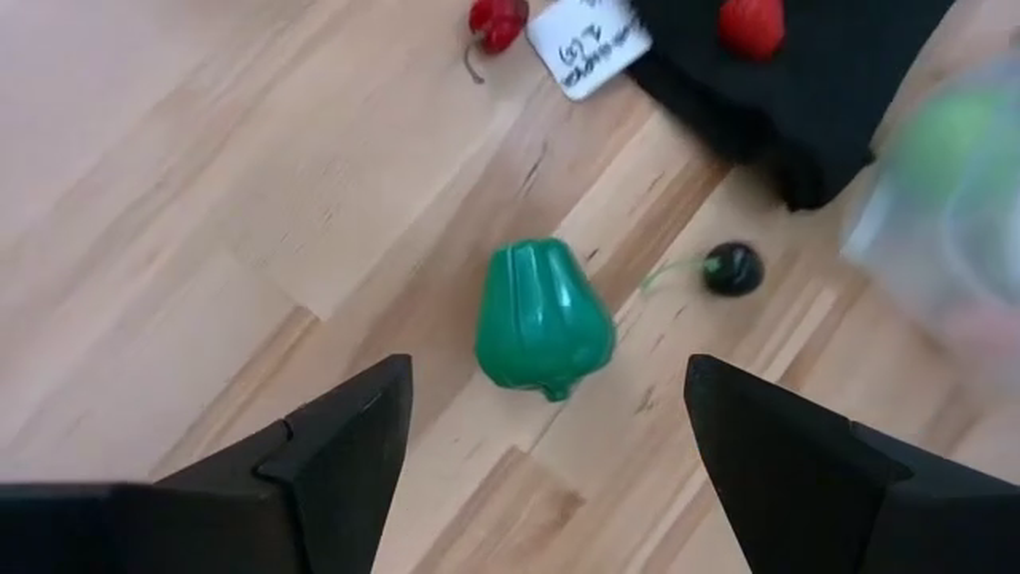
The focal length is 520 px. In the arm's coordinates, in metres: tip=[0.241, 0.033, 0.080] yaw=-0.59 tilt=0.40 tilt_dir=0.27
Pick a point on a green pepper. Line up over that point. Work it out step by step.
Green pepper: at (547, 329)
Going straight down, the gripper lands at: (489, 337)
Error right in the image ≈ 0.017 m
Error up in the image ≈ 0.003 m
Image right, in the arm's axes = (cos(yaw), sin(yaw)) = (cos(-0.59), sin(-0.59)) = (0.831, -0.556)
Image up, in the arm's axes = (-sin(yaw), cos(yaw)) = (0.556, 0.831)
Move = error right * image right + error up * image up = 0.017 * (0.831, -0.556) + 0.003 * (0.556, 0.831) = (0.016, -0.007) m
New position = tip + move = (0.241, 0.033) + (0.016, -0.007) = (0.257, 0.026) m
Distance to move = sqrt(0.016^2 + (-0.007)^2) = 0.017 m
Lined up to begin with (within 0.02 m)? 0.017 < 0.02, so yes
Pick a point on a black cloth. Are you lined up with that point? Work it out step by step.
Black cloth: at (788, 112)
Going straight down, the gripper lands at: (489, 337)
Error right in the image ≈ 0.130 m
Error up in the image ≈ 0.088 m
Image right, in the arm's axes = (cos(yaw), sin(yaw)) = (cos(-0.59), sin(-0.59)) = (0.831, -0.556)
Image up, in the arm's axes = (-sin(yaw), cos(yaw)) = (0.556, 0.831)
Move = error right * image right + error up * image up = 0.130 * (0.831, -0.556) + 0.088 * (0.556, 0.831) = (0.157, 0.001) m
New position = tip + move = (0.241, 0.033) + (0.157, 0.001) = (0.398, 0.034) m
Distance to move = sqrt(0.157^2 + 0.001^2) = 0.157 m
Lined up (within 0.02 m)? 0.157 >= 0.02, so no
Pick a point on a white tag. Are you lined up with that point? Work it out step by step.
White tag: at (590, 39)
Going straight down, the gripper lands at: (489, 337)
Error right in the image ≈ 0.046 m
Error up in the image ≈ 0.114 m
Image right, in the arm's axes = (cos(yaw), sin(yaw)) = (cos(-0.59), sin(-0.59)) = (0.831, -0.556)
Image up, in the arm's axes = (-sin(yaw), cos(yaw)) = (0.556, 0.831)
Move = error right * image right + error up * image up = 0.046 * (0.831, -0.556) + 0.114 * (0.556, 0.831) = (0.102, 0.069) m
New position = tip + move = (0.241, 0.033) + (0.102, 0.069) = (0.343, 0.102) m
Distance to move = sqrt(0.102^2 + 0.069^2) = 0.123 m
Lined up (within 0.02 m)? 0.123 >= 0.02, so no
